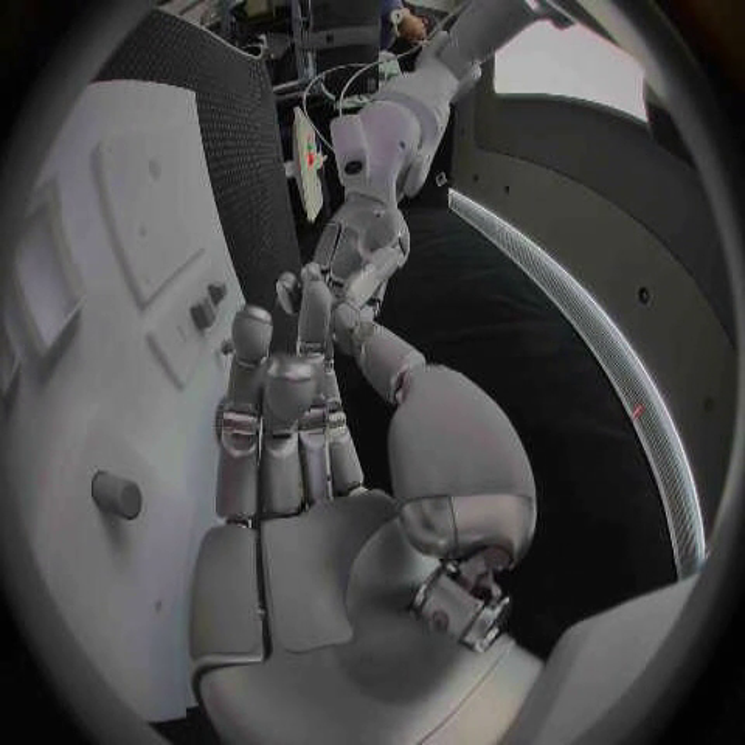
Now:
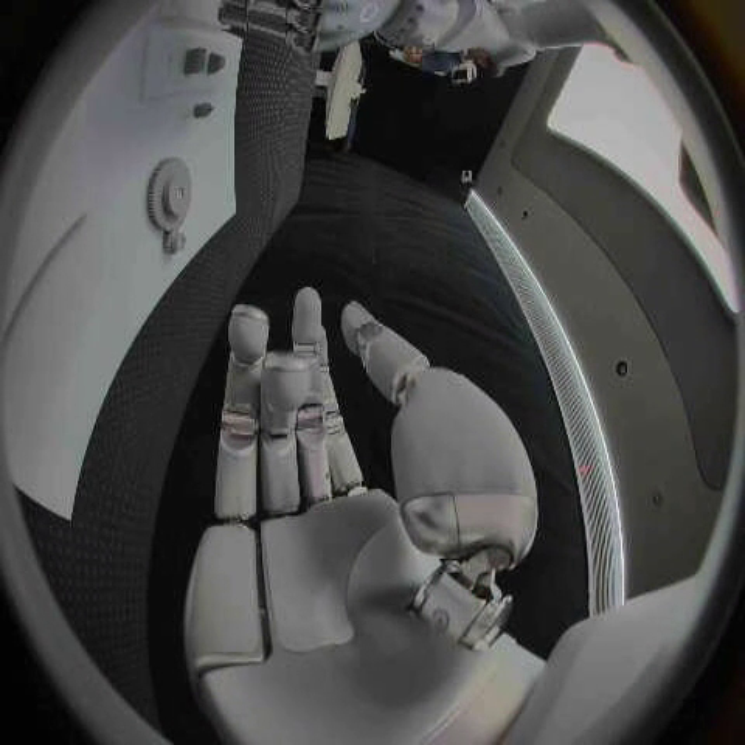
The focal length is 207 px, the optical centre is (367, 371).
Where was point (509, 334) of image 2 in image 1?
[531, 316]
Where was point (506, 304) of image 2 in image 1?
[519, 287]
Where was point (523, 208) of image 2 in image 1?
[504, 184]
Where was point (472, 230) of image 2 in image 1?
[464, 228]
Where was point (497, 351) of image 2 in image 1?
[524, 342]
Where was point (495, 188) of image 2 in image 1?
[471, 177]
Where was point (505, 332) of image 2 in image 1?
[526, 318]
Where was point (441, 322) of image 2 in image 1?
[466, 343]
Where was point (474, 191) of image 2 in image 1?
[453, 190]
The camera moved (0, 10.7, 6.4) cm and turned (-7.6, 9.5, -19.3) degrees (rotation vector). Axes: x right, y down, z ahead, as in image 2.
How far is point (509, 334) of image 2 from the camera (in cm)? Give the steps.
In image 1: (531, 316)
Lens distortion: too large to triangulate
Depth ≈ 128.7 cm
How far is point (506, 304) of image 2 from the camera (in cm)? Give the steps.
In image 1: (519, 287)
Lens distortion: too large to triangulate
Depth ≈ 149.1 cm
